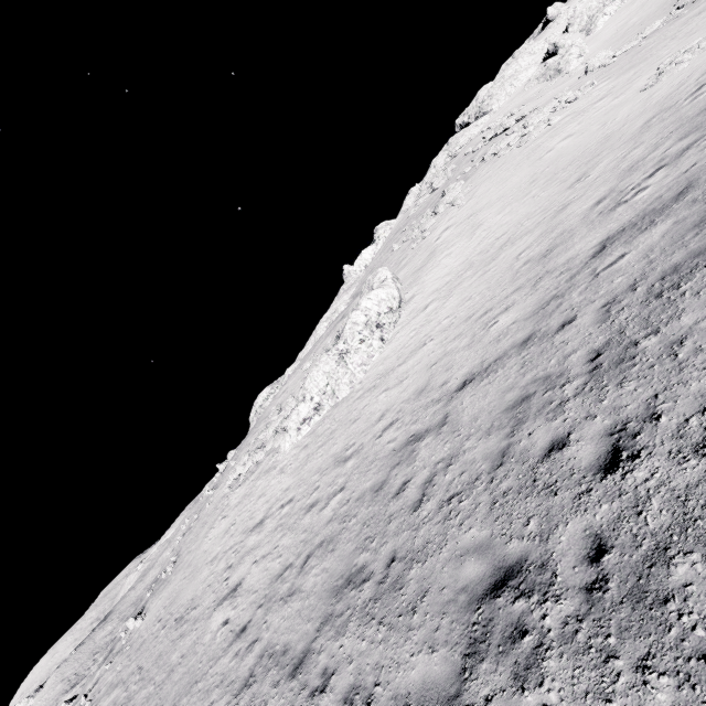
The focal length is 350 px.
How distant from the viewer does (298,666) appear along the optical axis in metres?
7.07

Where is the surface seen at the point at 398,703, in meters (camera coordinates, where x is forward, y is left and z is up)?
(4.78, -0.62, -4.74)

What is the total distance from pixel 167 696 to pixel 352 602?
8916 millimetres

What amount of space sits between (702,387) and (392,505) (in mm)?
6412

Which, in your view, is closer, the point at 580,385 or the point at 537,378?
the point at 580,385

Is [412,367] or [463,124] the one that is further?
[463,124]

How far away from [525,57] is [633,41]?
5320cm

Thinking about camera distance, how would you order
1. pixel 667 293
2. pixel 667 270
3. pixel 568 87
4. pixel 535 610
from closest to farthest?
pixel 535 610
pixel 667 293
pixel 667 270
pixel 568 87

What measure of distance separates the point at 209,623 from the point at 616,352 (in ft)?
49.2

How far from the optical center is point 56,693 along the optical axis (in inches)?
2411

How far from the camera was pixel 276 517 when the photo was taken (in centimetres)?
1471

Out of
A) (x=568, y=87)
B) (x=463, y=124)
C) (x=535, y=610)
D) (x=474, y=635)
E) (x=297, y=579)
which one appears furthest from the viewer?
(x=463, y=124)

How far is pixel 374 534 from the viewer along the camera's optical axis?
27.8ft

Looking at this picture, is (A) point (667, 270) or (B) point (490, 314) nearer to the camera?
(A) point (667, 270)

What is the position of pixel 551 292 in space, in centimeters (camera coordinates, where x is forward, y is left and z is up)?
(1091, -612, 186)

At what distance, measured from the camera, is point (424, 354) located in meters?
15.3

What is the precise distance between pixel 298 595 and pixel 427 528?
454 cm

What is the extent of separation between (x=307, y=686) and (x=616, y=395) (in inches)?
296

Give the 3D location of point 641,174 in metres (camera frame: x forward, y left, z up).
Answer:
(12.67, -10.36, 6.40)

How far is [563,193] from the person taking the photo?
56.5 ft

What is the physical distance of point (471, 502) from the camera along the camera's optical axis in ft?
21.8

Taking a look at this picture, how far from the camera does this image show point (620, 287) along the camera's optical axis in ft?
27.1

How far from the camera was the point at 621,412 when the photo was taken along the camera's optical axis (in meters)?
5.50
